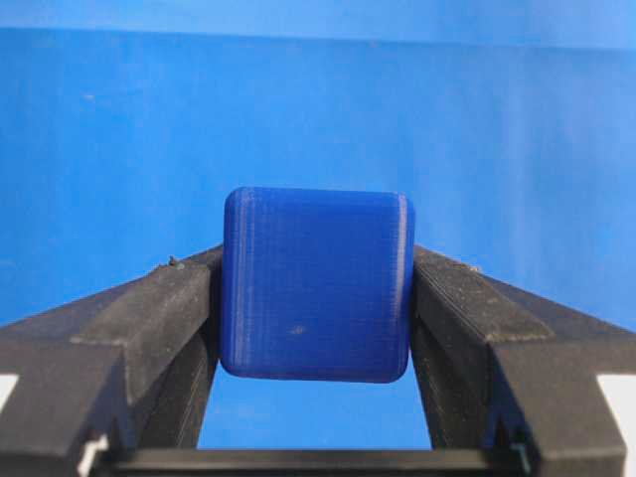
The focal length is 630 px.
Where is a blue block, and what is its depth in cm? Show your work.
Location: (316, 286)
Opposite edges: (312, 380), (320, 190)
Apparent size = sqrt((320 - 312)^2 + (380 - 190)^2) = 190 px
True size ≈ 4.1 cm
Distance from the camera = focal length * true size / apparent size = 630 * 4.1 / 190 = 13.6 cm
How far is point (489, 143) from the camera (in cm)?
37.3
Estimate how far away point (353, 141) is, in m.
0.37
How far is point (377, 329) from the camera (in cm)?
13.4
